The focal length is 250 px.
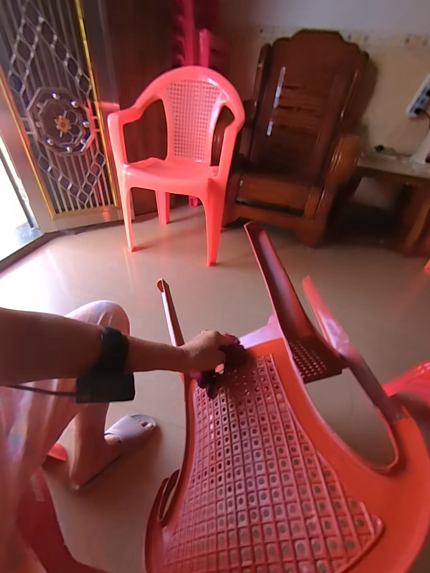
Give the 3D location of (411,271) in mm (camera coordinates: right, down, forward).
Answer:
(1082, -75, 1462)

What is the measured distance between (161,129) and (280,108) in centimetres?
76.9

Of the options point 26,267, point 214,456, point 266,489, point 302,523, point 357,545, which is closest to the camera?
point 357,545

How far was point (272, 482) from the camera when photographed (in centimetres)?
30.4

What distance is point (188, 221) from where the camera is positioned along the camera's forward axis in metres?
1.657

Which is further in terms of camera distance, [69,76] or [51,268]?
[51,268]

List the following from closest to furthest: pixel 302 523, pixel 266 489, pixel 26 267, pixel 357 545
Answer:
pixel 357 545, pixel 302 523, pixel 266 489, pixel 26 267

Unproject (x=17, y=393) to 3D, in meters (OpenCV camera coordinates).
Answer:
(-0.297, 0.162, 0.358)

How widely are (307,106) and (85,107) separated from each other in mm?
1235

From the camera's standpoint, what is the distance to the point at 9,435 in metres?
0.325

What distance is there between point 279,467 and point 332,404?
20.86 inches

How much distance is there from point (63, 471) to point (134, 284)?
2.895 ft

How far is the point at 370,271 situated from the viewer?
146.4 centimetres

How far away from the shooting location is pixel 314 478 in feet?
0.963

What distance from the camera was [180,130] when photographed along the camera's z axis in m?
1.396

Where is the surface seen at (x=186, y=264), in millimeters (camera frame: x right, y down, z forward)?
(-153, -103, 1317)

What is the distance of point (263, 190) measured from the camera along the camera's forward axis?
1482mm

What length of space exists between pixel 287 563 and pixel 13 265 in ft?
5.190

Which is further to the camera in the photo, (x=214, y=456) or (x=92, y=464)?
(x=92, y=464)

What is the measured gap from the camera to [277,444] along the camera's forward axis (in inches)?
13.43

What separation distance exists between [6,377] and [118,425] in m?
0.485

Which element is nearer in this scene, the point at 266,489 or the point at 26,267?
the point at 266,489

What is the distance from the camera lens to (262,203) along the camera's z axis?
1.518 metres
